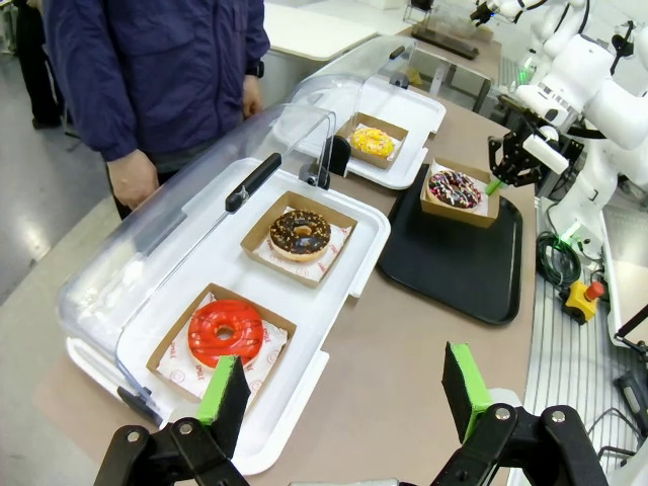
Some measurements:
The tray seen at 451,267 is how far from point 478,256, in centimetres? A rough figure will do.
~7 cm
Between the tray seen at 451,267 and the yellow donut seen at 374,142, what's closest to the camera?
the tray
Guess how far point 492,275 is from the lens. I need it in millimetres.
~598 mm
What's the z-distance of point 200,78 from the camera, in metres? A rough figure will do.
~0.57 m
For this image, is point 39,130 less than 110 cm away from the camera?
no
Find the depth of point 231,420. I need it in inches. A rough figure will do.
~4 in
